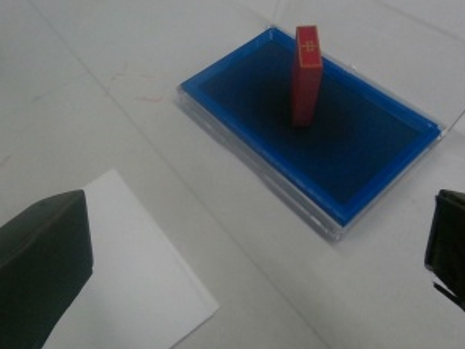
When the blue tray at column 340, row 158 is dragged toward the photo's centre, which side of it trails, left or right?
(A) left (B) right
(B)
After a horizontal flip of this frame, like a selfie preview, where would the small red block at column 306, row 74 appear: right or left?
(A) right (B) left
(B)
